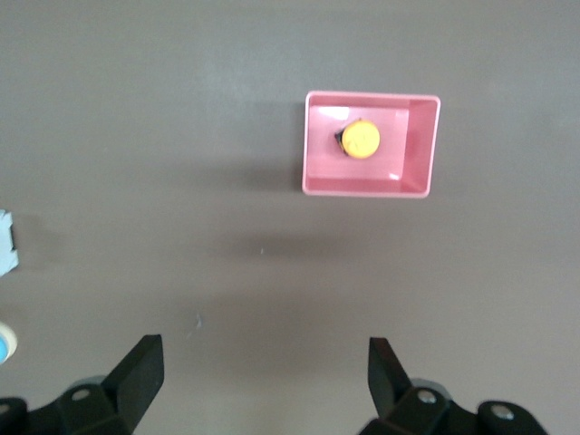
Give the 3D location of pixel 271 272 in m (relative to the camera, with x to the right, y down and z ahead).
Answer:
(-0.029, 0.074, 0.488)

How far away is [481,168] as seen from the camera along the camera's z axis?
46.4 cm

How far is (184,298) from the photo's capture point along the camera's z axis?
1.615 ft

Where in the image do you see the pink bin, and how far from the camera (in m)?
(362, 188), 0.411 m

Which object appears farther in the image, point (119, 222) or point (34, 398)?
point (34, 398)

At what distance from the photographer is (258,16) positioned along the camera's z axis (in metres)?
0.409

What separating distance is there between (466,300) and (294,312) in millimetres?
253

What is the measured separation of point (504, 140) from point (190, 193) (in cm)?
41.6

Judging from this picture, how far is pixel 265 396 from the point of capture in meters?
0.538

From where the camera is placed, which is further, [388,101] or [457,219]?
[457,219]

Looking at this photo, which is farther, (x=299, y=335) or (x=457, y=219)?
(x=299, y=335)

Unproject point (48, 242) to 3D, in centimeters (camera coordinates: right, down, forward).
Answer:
(-32.6, 3.1, 46.5)

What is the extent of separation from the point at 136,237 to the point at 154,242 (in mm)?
24

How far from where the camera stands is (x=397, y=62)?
427 millimetres

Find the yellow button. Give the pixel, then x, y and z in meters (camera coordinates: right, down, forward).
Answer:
(360, 140), at (0.070, -0.082, 0.364)

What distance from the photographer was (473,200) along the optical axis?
0.475m

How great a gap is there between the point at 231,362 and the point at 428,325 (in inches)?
11.73

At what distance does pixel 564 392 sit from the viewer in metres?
0.559

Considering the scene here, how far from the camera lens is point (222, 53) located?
417 millimetres
